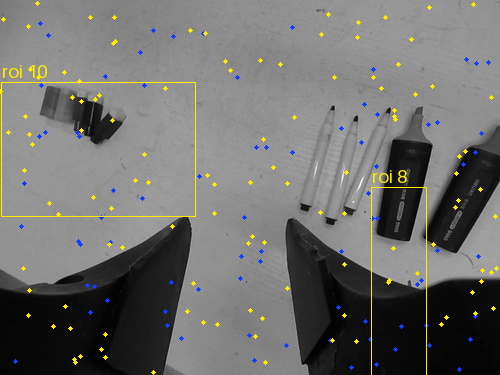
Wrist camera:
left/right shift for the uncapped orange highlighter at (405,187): 11.8 cm to the right.
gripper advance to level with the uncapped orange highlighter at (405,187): 6.1 cm.
